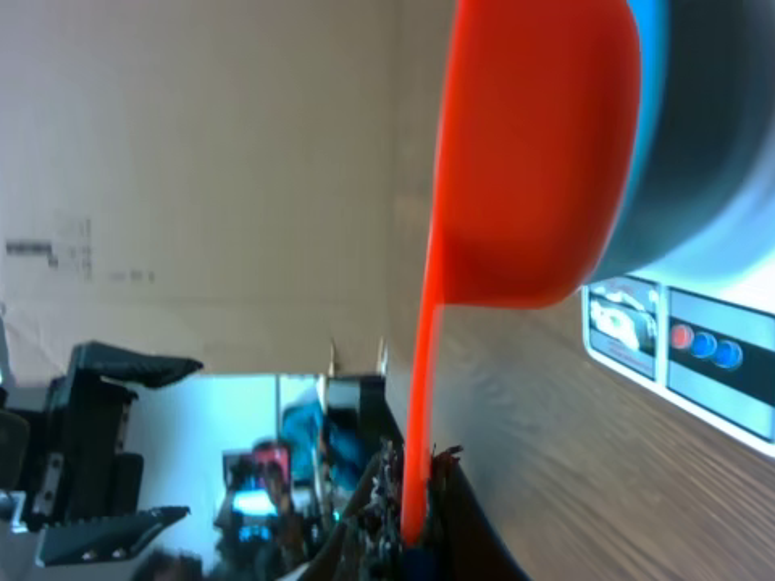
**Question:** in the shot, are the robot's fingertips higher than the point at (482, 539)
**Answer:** Yes.

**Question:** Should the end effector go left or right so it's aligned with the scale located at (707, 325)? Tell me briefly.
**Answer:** That's right.

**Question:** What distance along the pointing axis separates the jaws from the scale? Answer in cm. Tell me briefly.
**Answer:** Something like 14 cm.

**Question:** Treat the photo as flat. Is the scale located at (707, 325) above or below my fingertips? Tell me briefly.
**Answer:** The scale located at (707, 325) appears above the fingertips in the photo.

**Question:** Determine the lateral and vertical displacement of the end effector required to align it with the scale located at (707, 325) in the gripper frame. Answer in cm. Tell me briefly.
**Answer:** Go 13 cm right and 4 cm down.

